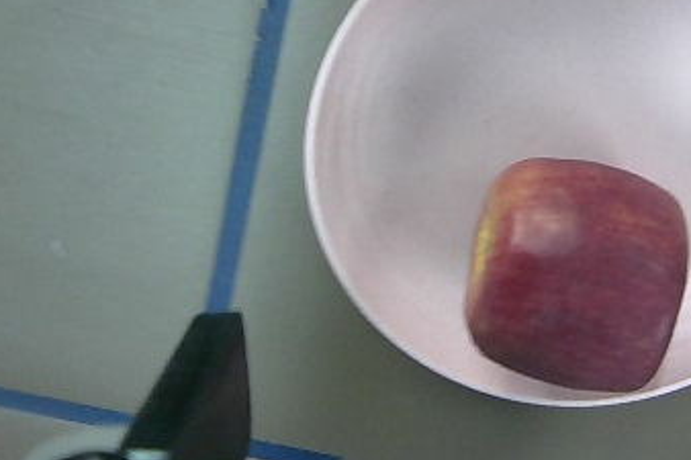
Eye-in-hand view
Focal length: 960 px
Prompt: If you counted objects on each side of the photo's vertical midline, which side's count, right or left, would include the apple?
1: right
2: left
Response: 1: right

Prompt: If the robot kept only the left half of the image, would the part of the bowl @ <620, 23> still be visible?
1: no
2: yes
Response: 1: no

